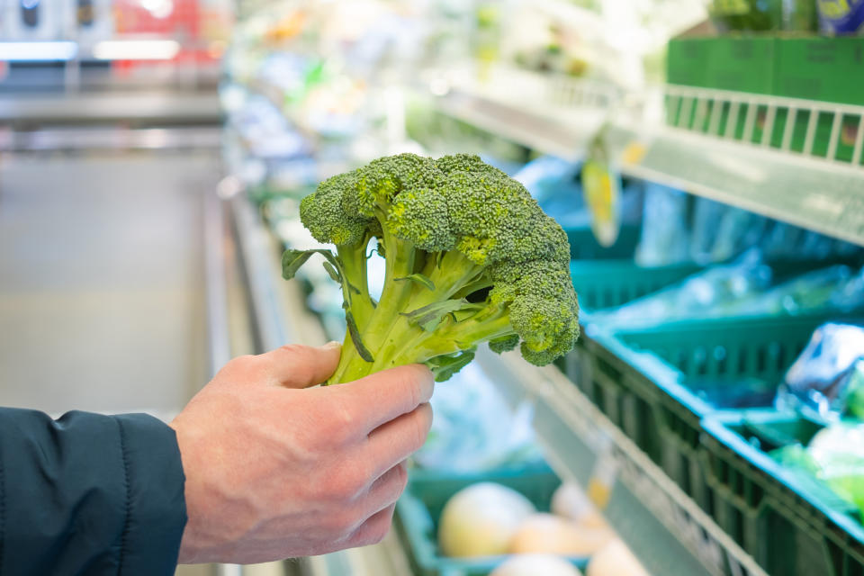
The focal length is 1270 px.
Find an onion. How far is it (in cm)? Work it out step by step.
Position in the image: (481, 520)
Opposite edges: (438, 542), (527, 499)
Size in pixels = sqrt((527 - 438)^2 + (542 - 499)^2) = 99 px
Actual size: about 10.0 cm
Depth = focal length * actual size / size in pixels = 1270 * 10.0 / 99 = 128.3 cm
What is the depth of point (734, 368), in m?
1.096
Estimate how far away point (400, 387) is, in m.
0.820
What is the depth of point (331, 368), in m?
0.877
